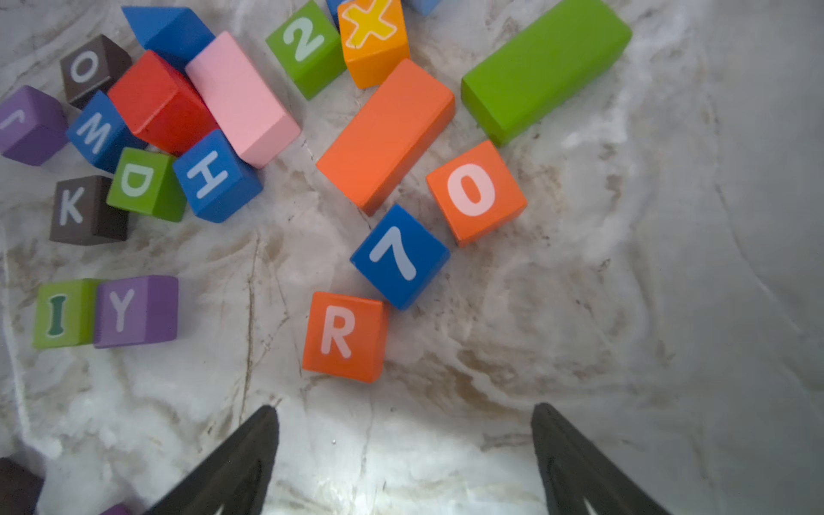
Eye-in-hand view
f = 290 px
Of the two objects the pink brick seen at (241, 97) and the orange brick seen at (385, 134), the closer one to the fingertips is the orange brick.
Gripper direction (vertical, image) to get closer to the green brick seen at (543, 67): up.
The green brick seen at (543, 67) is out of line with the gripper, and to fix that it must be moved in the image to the left.
